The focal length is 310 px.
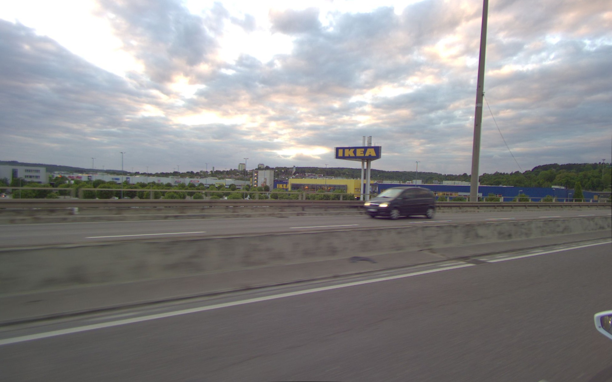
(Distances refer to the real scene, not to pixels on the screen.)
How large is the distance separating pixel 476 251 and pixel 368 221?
6.33 m

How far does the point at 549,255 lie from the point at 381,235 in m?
4.54

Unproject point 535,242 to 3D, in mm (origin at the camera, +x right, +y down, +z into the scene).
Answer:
(6889, 1422, 9542)

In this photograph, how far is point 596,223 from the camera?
13.4 m

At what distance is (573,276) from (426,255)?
259 centimetres

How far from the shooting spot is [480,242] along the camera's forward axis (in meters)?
8.93

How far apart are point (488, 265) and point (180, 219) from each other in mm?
11167

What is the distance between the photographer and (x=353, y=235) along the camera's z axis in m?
6.75

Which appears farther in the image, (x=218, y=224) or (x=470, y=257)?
(x=218, y=224)

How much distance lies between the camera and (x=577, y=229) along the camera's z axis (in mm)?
12356

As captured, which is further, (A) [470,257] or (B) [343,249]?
(A) [470,257]

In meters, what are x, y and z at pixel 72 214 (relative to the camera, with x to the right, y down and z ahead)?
(-8.90, 0.77, 11.87)

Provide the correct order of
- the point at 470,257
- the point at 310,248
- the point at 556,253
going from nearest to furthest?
the point at 310,248, the point at 470,257, the point at 556,253

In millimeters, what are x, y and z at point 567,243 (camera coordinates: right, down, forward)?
(8321, 1534, 10094)

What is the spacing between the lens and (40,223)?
10.9 meters

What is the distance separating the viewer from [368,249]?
6.84 meters

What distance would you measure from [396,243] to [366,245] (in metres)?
0.92

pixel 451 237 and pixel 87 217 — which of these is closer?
pixel 451 237

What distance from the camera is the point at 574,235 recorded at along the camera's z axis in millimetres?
11465

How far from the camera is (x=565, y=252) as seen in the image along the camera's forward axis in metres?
8.40

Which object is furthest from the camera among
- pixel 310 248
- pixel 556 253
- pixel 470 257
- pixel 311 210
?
pixel 311 210

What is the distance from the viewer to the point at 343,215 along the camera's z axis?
55.2ft

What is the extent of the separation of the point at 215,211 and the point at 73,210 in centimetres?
531
